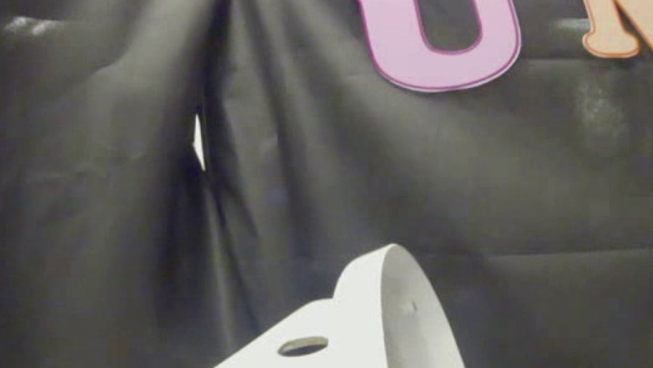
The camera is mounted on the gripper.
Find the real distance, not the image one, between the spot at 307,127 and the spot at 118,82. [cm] Roughly 34.1 centimetres.
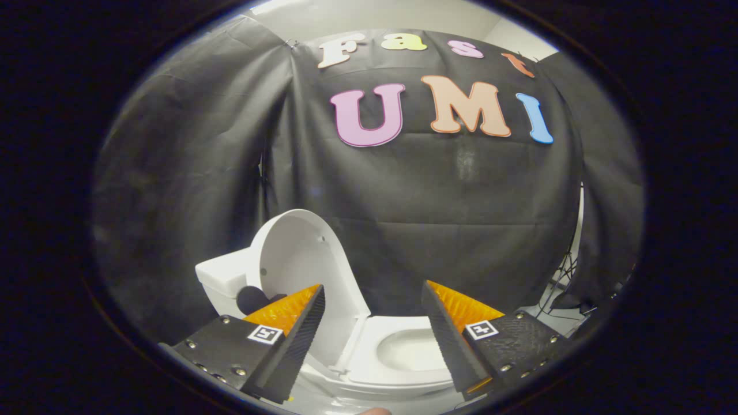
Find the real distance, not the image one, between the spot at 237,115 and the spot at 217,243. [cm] Roughly 56.7 centimetres.
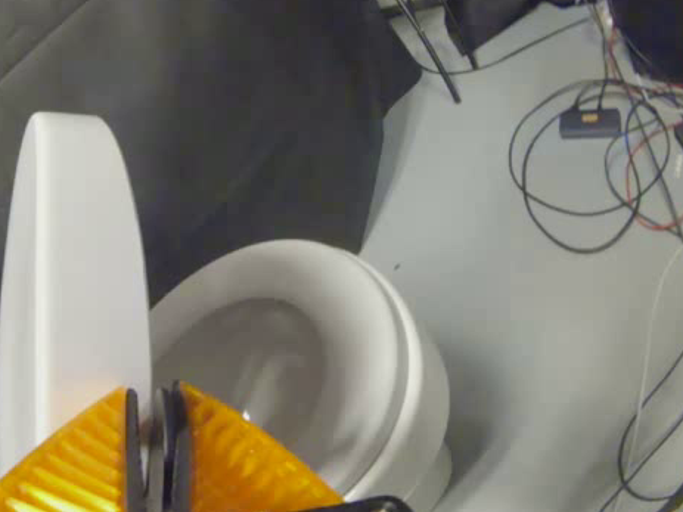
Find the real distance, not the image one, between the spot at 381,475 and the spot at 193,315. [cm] Roughly 23.7 centimetres.
